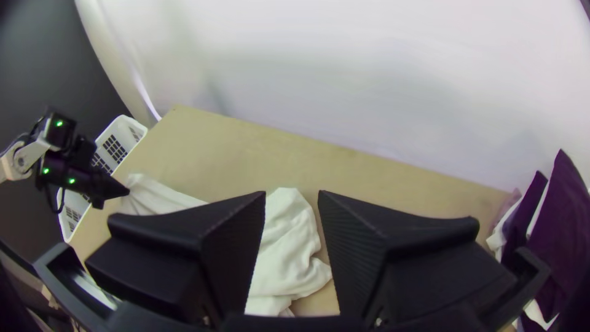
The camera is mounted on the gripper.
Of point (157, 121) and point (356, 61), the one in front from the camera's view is point (356, 61).
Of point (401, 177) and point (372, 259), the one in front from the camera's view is point (372, 259).
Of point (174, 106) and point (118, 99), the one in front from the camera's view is point (174, 106).
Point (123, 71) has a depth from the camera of 32.4 inches.
